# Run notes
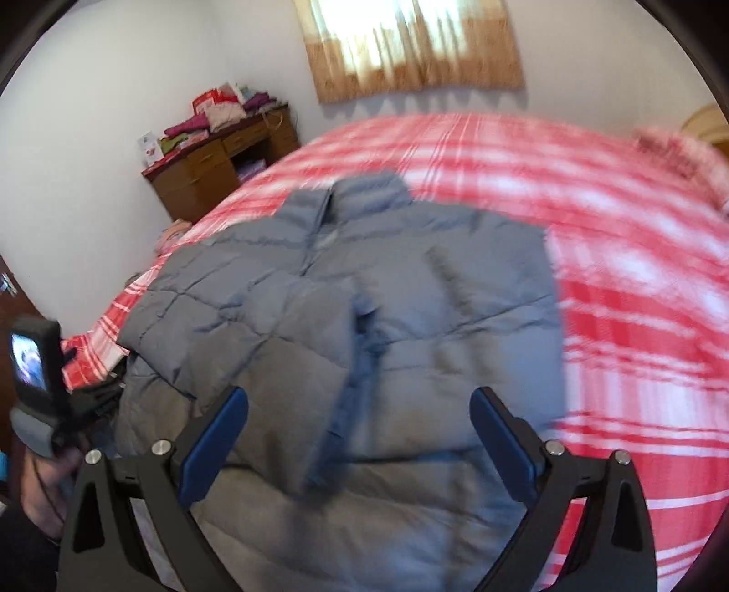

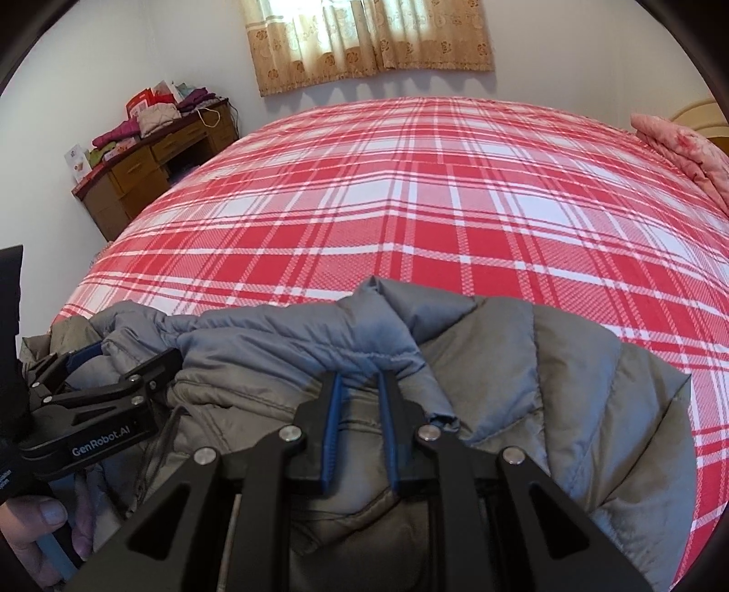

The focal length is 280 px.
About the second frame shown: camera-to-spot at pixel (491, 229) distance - 178 mm
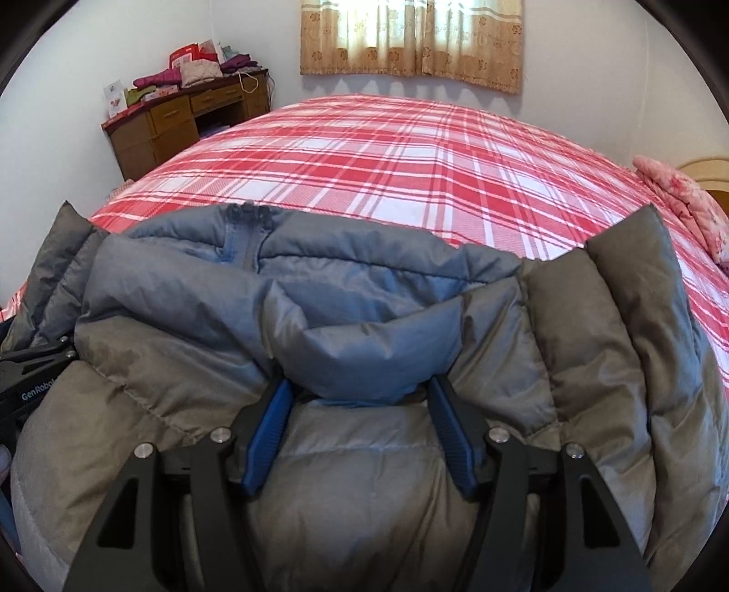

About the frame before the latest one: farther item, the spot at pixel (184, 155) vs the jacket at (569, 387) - the spot at pixel (184, 155)
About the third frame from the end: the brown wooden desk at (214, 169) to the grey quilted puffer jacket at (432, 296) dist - 1775 mm
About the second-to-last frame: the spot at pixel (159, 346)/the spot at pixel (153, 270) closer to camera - the spot at pixel (159, 346)
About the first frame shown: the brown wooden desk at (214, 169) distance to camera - 1420 mm
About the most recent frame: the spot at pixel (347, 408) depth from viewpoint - 97 mm
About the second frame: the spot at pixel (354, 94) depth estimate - 1374 mm
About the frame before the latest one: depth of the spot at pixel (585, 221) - 169 mm
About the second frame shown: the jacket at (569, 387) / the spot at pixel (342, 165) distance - 320 mm
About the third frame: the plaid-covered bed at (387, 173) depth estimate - 280 mm
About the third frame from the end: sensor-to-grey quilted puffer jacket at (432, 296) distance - 188 mm
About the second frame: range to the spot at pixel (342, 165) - 306 mm
